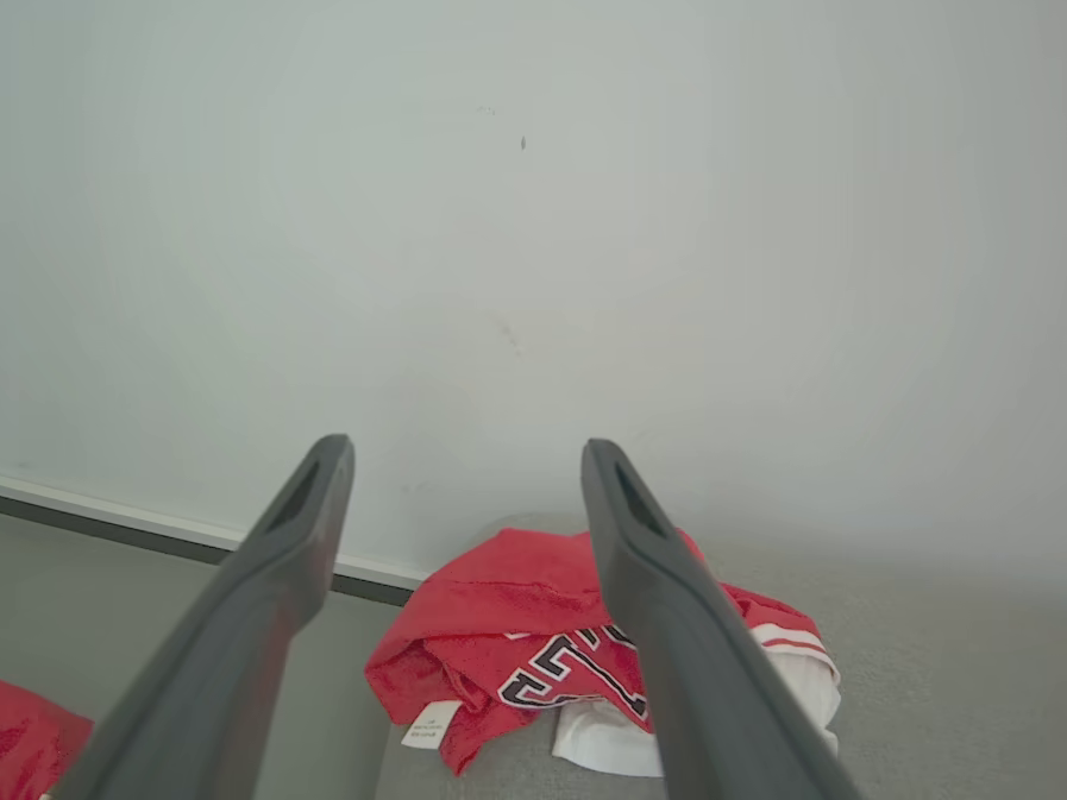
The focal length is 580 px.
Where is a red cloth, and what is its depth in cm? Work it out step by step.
Pixel: (504, 641)
Edges: (474, 548), (516, 729)
Span in pixels = √((516 − 474)² + (729 − 548)²) = 186 px
Actual span ≈ 11.9 cm
Depth = focal length × actual span / span in pixels = 580 × 11.9 / 186 = 37.1 cm
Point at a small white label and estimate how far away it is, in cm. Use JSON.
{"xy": [425, 732], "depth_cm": 33.0}
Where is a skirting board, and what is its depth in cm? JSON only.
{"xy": [394, 575], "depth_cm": 74.8}
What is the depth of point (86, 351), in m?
0.621
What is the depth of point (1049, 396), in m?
0.505
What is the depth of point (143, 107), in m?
0.472
